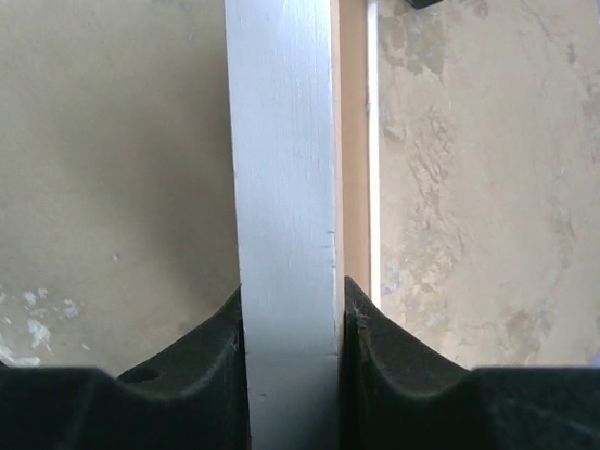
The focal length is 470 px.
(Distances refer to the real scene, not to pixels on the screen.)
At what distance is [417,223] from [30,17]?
0.354 m

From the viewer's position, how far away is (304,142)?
96 millimetres

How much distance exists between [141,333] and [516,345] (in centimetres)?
44.7

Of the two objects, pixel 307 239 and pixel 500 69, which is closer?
pixel 307 239

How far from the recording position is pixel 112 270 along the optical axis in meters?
0.334

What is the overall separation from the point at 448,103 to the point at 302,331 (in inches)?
16.49

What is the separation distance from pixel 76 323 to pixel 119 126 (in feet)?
0.461

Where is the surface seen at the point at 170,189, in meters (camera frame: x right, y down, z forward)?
(-0.094, -0.026, 0.346)

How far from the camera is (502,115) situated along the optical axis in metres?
0.505

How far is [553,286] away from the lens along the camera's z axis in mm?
590

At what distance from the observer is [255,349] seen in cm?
10.1

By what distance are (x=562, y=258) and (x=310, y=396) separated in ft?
1.946

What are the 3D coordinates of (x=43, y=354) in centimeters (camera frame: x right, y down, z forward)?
(-17.5, 8.8, 32.0)

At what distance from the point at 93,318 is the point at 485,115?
417mm

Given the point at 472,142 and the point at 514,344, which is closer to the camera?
the point at 472,142

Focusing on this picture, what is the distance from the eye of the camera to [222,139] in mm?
361

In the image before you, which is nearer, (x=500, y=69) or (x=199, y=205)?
(x=199, y=205)

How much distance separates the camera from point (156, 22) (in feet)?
1.077

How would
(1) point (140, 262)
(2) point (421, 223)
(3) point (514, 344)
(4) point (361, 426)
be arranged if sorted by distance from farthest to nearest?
(3) point (514, 344) → (2) point (421, 223) → (1) point (140, 262) → (4) point (361, 426)

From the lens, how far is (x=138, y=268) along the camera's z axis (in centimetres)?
34.2

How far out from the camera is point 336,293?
0.100 meters

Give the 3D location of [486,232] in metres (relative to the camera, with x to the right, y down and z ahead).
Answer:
(0.206, 0.009, 0.516)

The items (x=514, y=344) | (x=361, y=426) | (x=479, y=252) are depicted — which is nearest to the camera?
(x=361, y=426)
